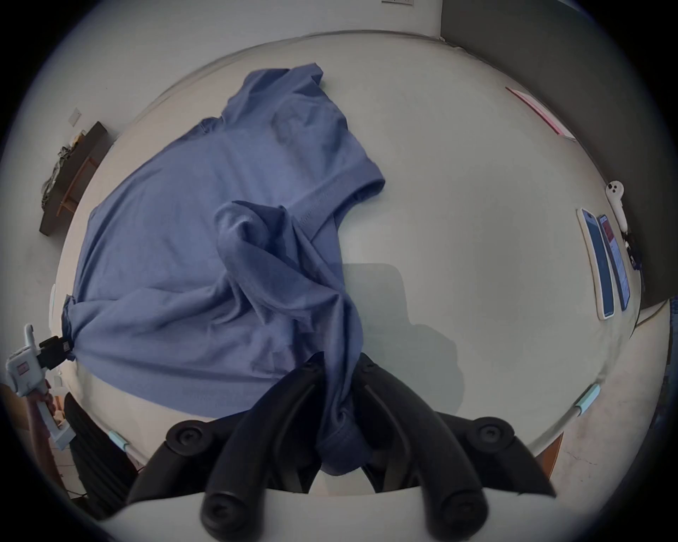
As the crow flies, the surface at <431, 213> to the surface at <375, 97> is 19.9 centimetres.
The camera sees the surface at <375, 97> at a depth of 20.4 centimetres.
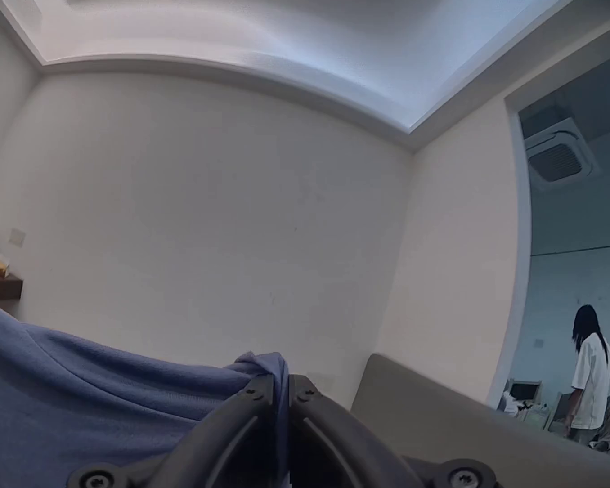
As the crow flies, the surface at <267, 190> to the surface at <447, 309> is 110.4 centimetres.
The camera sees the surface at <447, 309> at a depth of 101.4 centimetres.
